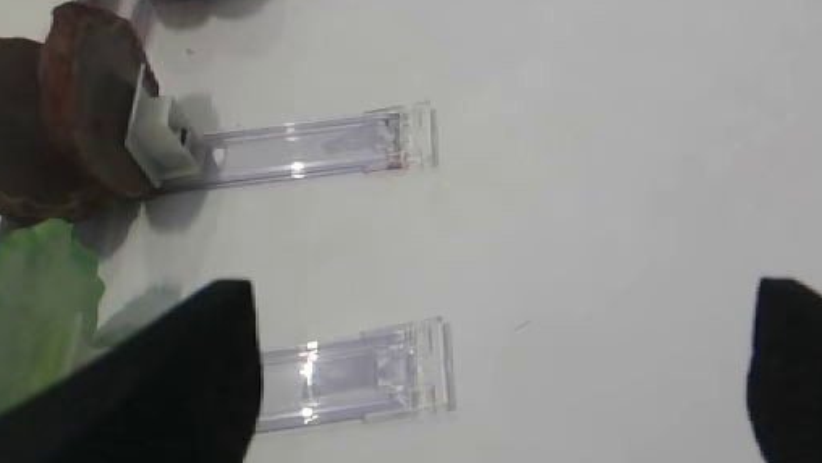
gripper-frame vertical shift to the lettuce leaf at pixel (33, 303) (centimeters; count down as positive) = 7.9
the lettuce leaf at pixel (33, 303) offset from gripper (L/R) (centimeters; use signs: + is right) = -16.4
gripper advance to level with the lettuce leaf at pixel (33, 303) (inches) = 5.4
